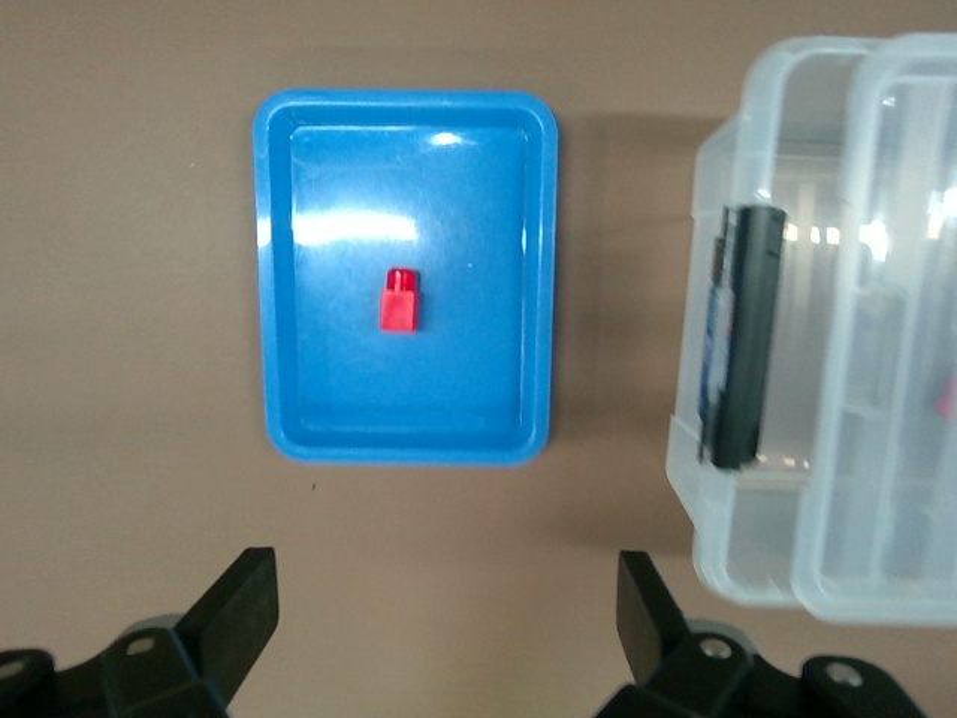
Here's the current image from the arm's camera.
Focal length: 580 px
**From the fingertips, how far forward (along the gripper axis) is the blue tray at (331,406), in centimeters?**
40.0

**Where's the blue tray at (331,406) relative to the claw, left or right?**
left

